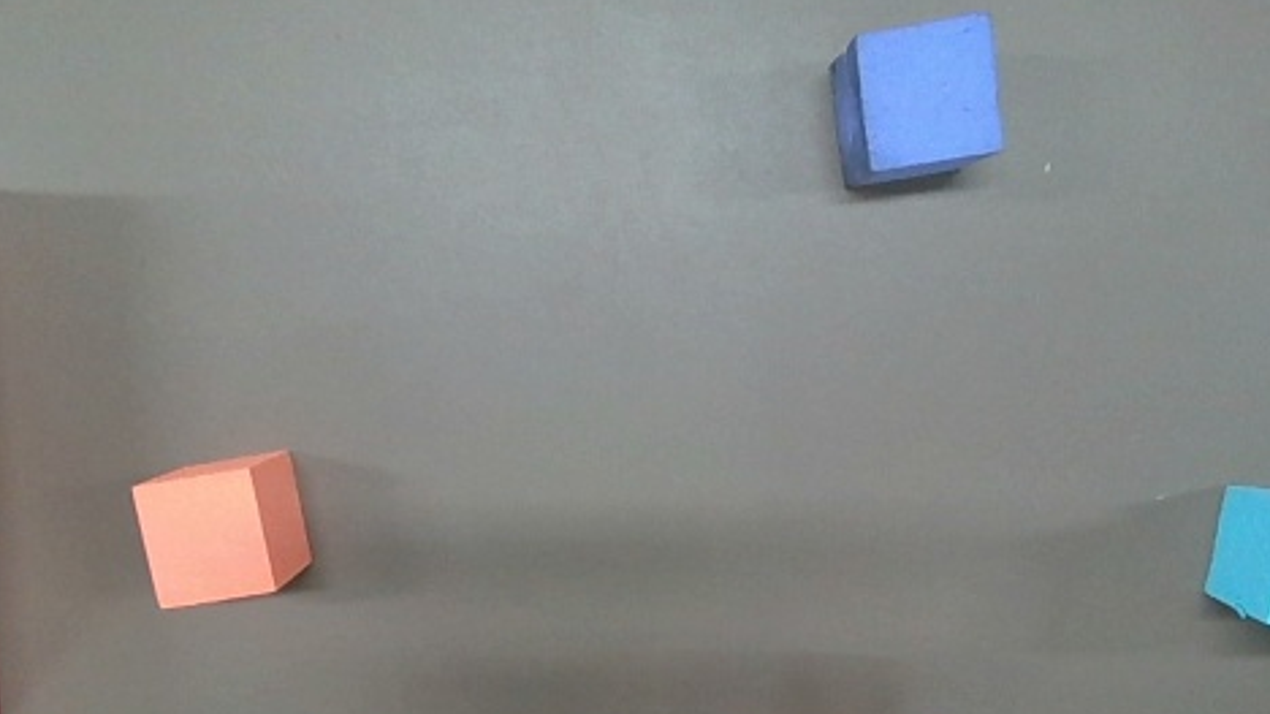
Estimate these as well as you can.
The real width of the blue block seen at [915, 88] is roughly 7.2 centimeters.
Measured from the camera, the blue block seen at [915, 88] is 45.7 centimeters away.
